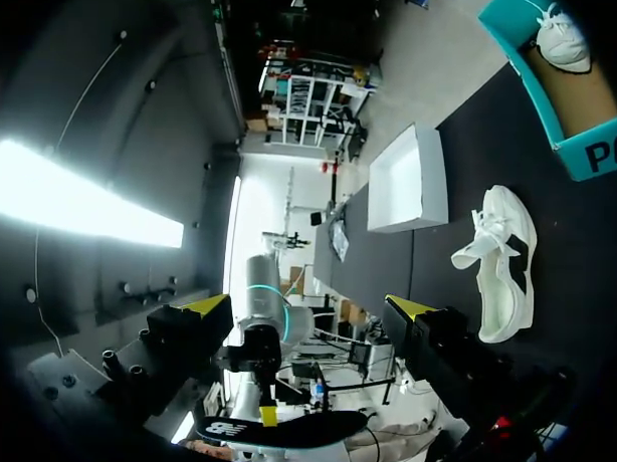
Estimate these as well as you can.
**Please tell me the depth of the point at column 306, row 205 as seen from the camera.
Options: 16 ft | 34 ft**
16 ft

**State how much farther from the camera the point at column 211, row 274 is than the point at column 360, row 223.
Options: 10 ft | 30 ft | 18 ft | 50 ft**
10 ft

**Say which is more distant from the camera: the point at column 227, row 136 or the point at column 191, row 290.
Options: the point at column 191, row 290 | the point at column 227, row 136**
the point at column 227, row 136

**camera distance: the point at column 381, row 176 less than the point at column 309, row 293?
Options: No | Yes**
Yes

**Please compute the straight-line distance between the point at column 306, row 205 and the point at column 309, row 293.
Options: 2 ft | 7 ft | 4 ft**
7 ft

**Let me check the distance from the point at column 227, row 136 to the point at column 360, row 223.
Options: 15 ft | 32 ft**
15 ft

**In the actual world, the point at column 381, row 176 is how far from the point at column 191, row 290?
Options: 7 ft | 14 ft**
14 ft

